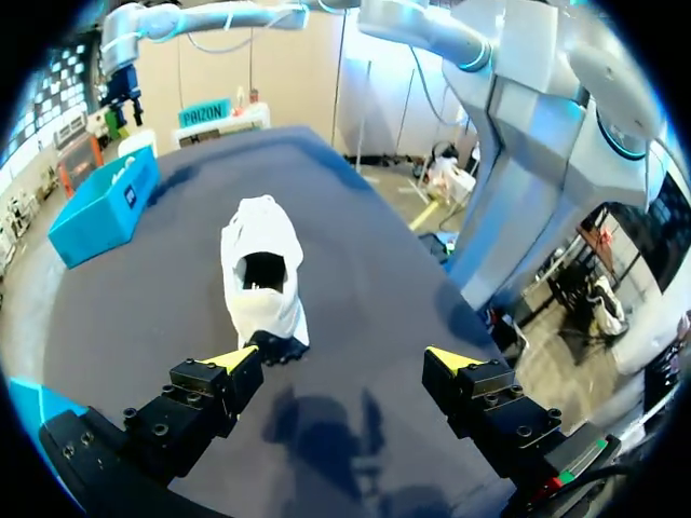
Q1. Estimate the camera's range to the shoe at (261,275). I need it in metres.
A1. Approximately 0.293 m.

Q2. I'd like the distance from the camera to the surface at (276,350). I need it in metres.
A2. 0.234 m, roughly.

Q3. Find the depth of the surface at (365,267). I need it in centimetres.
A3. Depth: 38.5 cm.

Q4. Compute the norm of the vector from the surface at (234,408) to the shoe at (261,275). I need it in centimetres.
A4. 23.1 cm or so.

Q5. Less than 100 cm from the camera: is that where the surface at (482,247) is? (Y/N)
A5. Y

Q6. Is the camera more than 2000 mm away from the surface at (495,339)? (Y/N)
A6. N

